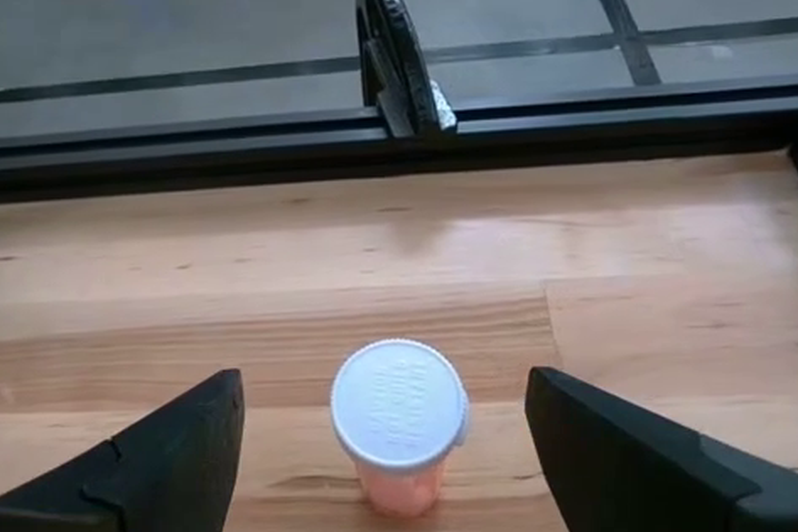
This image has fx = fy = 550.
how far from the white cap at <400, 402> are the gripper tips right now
roughly 0.4 centimetres

